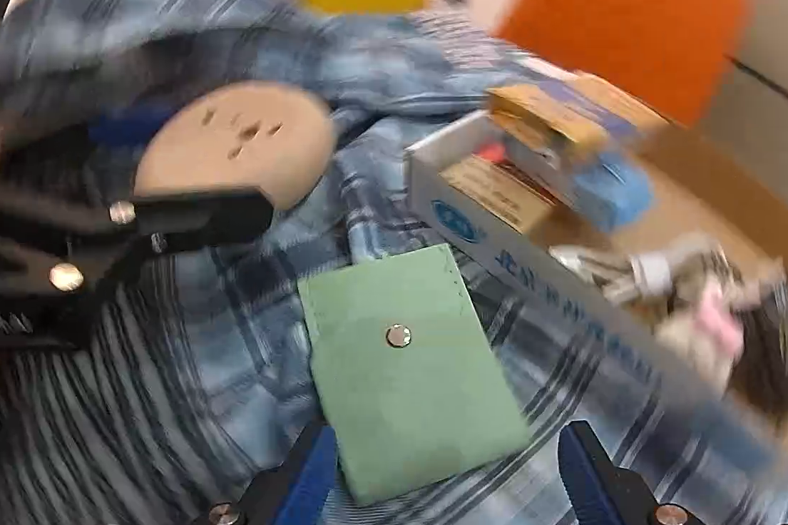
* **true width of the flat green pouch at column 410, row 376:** 2.8 in
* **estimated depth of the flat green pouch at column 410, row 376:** 6.7 in
